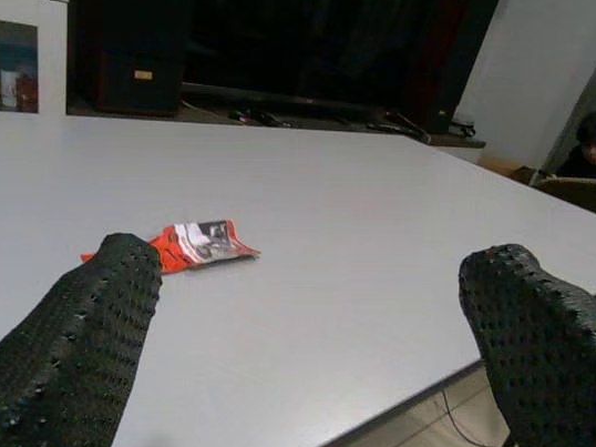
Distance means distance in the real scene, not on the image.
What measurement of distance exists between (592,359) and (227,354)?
0.924ft

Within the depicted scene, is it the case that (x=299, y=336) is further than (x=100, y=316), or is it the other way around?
(x=299, y=336)

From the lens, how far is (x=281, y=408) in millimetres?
290

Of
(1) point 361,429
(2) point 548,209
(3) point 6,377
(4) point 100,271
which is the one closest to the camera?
(3) point 6,377

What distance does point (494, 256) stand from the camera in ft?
0.315

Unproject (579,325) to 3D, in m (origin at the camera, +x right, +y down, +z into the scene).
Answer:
(0.043, 0.016, 0.071)

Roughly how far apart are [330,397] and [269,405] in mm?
46

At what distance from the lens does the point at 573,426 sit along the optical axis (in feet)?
0.231

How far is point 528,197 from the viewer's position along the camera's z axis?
0.962 metres

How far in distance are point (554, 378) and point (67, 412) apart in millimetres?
75

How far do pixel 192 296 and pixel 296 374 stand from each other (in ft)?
0.360

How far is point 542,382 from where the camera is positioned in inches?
3.03

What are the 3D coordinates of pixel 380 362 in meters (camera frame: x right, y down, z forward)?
(0.065, 0.110, 0.359)

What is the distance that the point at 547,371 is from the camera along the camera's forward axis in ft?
0.248

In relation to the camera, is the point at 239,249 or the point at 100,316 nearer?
the point at 100,316

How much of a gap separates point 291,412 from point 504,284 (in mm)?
232

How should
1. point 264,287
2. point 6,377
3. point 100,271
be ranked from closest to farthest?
point 6,377, point 100,271, point 264,287

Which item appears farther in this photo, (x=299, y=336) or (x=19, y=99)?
(x=19, y=99)

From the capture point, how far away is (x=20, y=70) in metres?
1.020

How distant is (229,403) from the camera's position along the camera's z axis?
0.923ft

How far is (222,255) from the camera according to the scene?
16.72 inches

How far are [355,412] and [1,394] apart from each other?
0.282 m

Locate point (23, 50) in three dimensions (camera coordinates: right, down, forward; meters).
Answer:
(-0.621, -0.391, 0.981)
